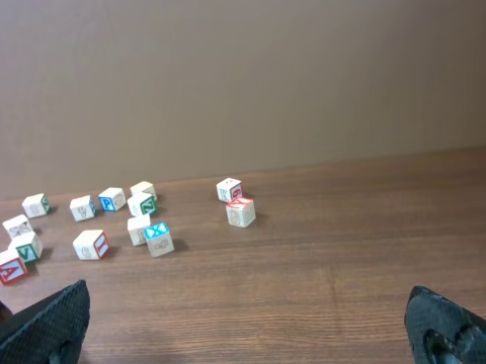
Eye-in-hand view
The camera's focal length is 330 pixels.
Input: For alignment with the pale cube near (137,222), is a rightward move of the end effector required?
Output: Nope
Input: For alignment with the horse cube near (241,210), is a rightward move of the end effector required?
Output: Nope
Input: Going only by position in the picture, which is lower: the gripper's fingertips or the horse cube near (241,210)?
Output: The gripper's fingertips
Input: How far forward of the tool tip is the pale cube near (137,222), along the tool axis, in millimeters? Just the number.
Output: 322
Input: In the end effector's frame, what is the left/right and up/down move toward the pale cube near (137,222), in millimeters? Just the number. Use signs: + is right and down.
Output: -158, 173
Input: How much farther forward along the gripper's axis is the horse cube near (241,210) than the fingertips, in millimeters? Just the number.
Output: 328
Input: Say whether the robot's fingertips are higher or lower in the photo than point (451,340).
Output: Higher
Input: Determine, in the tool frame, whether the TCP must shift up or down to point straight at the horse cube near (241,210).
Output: down
